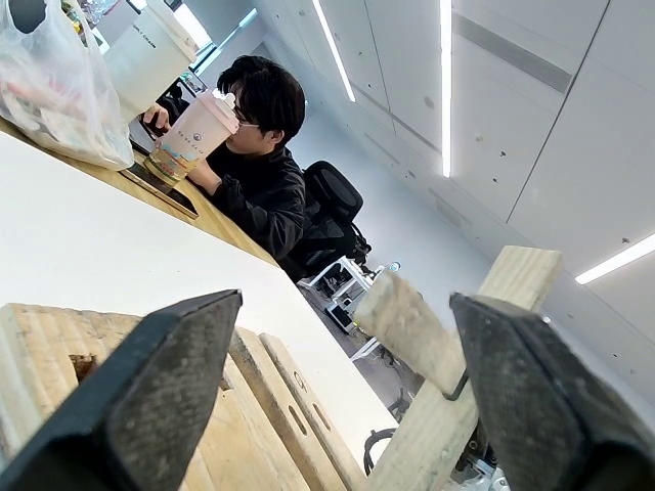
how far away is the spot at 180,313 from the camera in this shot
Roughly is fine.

68 millimeters.

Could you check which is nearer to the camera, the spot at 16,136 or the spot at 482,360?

The spot at 482,360.

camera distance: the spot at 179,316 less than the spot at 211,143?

Yes.

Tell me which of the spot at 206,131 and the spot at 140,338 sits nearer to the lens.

The spot at 140,338.

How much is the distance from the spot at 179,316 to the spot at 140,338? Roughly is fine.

8 millimeters.

